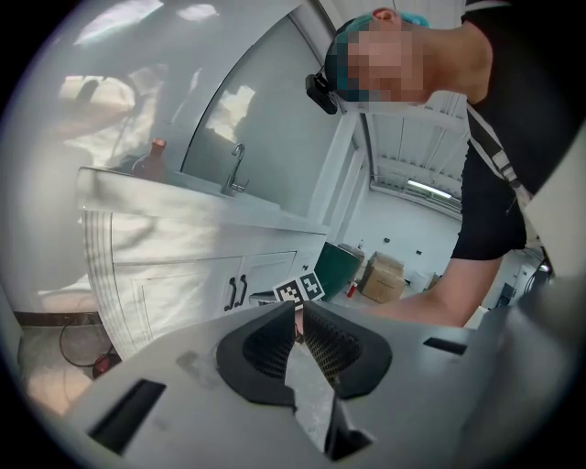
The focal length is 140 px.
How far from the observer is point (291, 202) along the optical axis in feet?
4.871

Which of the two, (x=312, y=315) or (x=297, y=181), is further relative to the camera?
(x=297, y=181)

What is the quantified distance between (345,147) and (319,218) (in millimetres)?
1121

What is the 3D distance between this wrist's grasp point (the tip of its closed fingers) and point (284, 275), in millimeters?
515

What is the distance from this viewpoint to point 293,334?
0.317 feet

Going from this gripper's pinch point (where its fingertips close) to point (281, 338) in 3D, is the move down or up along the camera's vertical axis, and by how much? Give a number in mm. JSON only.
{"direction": "down", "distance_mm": 21}

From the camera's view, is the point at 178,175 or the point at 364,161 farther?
the point at 364,161

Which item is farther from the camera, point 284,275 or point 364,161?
point 364,161

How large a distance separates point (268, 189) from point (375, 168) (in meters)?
3.579

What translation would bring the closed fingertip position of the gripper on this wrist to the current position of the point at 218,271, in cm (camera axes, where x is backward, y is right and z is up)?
(-20.3, -20.1, -4.2)

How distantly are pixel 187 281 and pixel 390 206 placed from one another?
511.7 cm

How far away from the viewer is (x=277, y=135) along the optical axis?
38.72 inches

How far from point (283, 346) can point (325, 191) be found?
187.5 centimetres

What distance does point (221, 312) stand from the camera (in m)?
0.365

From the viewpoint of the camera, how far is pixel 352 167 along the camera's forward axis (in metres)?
2.644

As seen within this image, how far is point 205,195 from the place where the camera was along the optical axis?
0.198 metres

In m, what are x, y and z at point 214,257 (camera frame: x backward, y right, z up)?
(-0.291, -0.187, -0.056)

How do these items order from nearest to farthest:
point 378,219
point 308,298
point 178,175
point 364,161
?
point 308,298 < point 178,175 < point 364,161 < point 378,219

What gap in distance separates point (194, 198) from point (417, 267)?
5.477m

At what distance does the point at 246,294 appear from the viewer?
439 mm

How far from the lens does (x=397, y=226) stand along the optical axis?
3897mm

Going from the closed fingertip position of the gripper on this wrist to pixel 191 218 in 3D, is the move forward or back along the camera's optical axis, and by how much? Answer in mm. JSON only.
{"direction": "forward", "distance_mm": 85}

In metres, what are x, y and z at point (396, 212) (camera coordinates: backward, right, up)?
(-3.908, 3.306, 0.677)

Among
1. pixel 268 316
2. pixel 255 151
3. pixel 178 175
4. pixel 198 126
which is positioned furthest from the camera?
pixel 255 151

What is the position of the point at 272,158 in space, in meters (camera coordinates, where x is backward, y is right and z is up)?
(-1.043, -0.190, 0.613)

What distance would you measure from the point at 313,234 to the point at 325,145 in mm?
1542

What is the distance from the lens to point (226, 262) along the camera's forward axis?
12.75 inches
